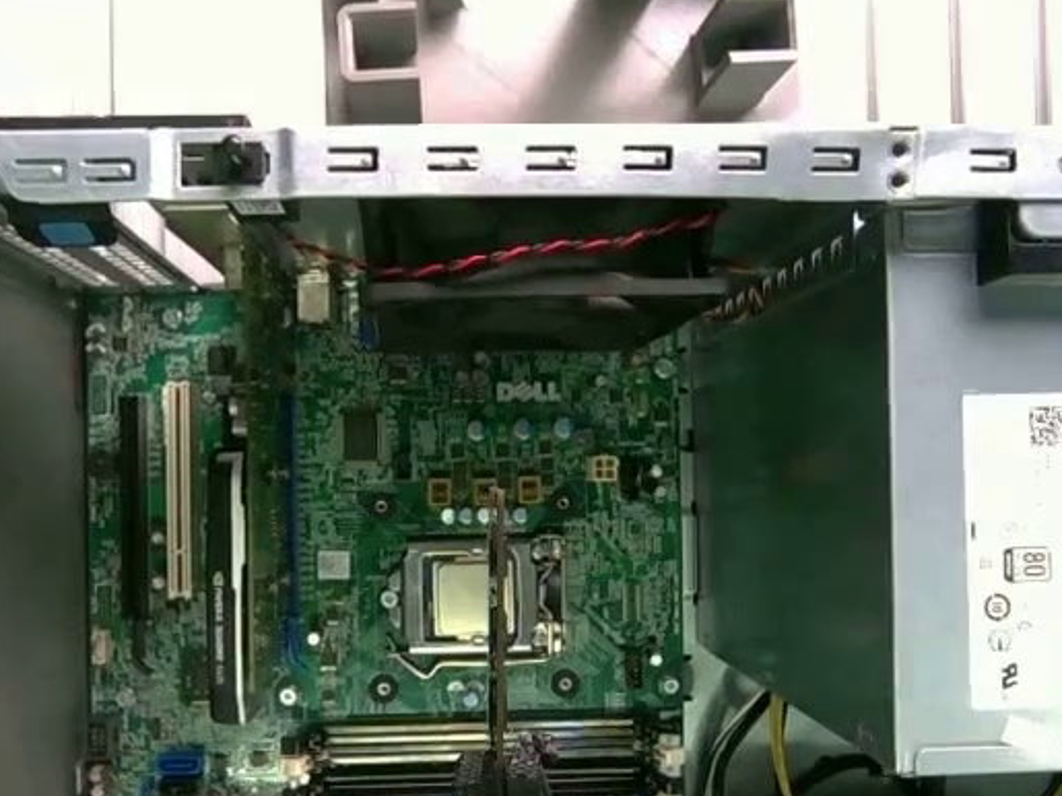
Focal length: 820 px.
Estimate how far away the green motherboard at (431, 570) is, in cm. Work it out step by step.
Physical size ≈ 24.1 cm
Opposite edges: (90, 572), (676, 570)
Size in the image = √((676 - 90)² + (572 - 570)²) = 586 px
Distance from the camera = focal length × physical size / size in the image = 820 × 24.1 / 586 = 33.7 cm
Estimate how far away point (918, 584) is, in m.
0.200
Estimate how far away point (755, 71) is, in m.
0.316
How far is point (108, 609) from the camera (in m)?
0.332
